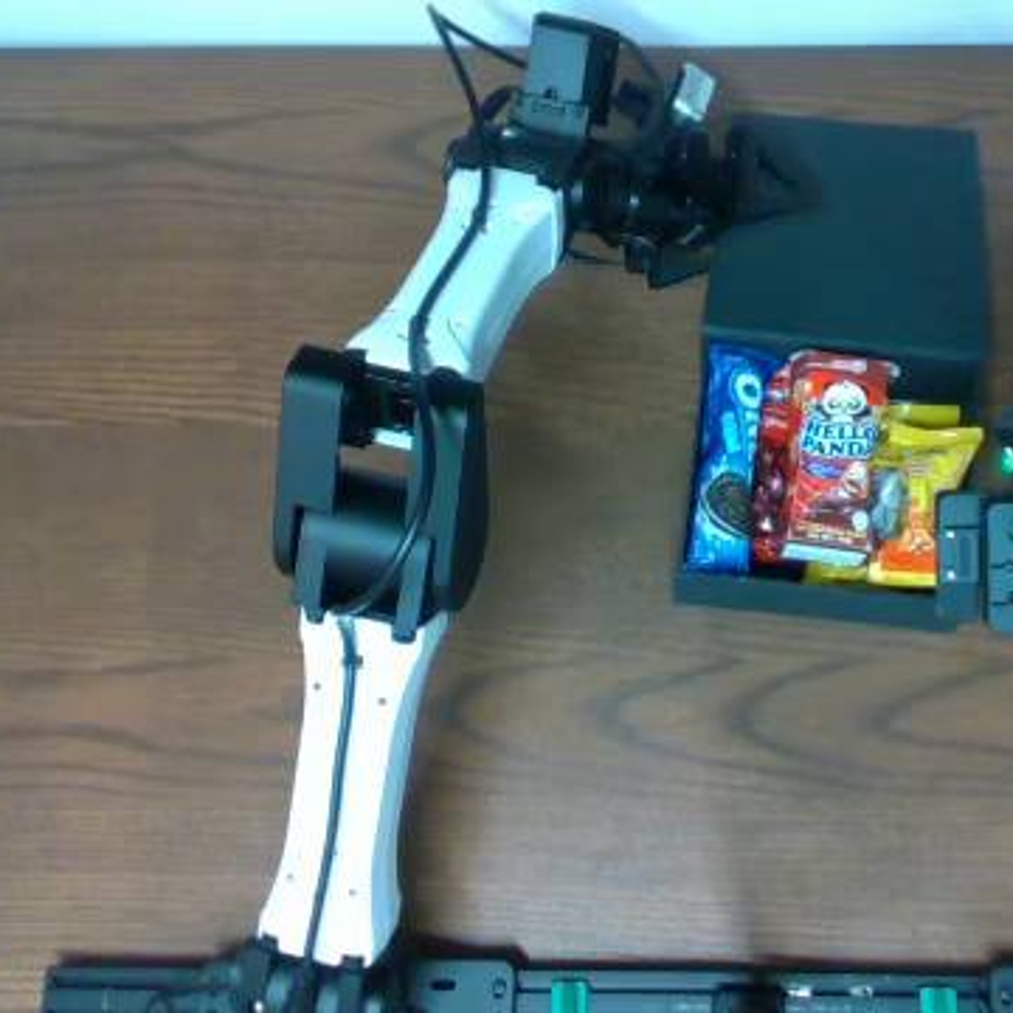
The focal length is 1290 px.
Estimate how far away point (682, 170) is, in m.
0.862
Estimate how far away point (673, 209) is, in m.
0.864
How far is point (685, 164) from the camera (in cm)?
85.9
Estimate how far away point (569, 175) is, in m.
0.740
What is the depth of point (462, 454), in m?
0.597
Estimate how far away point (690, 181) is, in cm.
85.2
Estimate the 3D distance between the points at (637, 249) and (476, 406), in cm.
34.2
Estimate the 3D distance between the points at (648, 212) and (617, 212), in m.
0.023
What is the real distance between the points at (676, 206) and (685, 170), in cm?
2.4
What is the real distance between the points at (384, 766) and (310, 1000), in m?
0.134
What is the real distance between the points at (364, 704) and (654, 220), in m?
0.388
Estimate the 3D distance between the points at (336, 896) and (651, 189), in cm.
47.9
